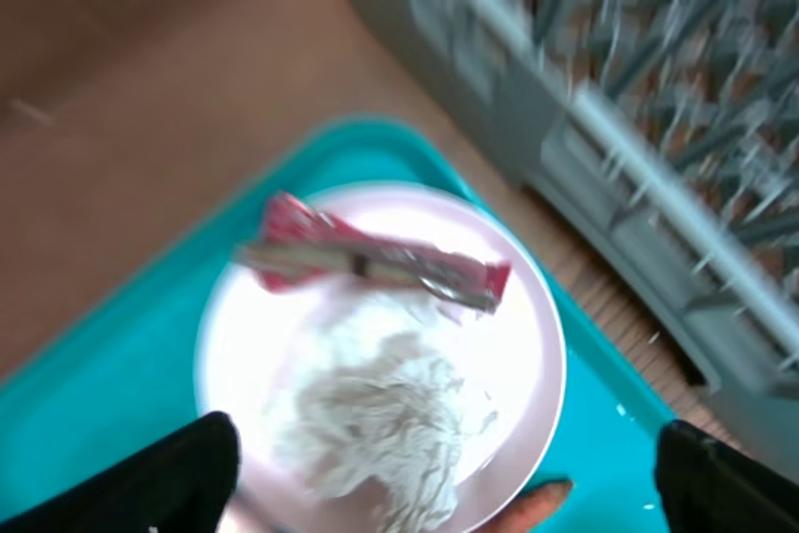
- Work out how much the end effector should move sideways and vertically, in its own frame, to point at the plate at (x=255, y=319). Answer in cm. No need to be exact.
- 10cm to the left, then 7cm down
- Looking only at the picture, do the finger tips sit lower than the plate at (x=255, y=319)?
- yes
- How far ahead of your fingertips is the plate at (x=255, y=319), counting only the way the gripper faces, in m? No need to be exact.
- 0.15m
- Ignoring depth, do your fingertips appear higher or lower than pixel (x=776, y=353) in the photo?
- lower
